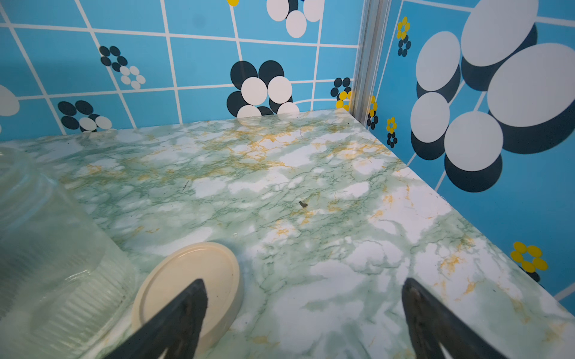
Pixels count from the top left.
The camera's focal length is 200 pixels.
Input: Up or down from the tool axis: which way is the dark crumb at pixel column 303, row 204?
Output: down
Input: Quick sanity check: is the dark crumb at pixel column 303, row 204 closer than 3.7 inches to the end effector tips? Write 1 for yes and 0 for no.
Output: 0
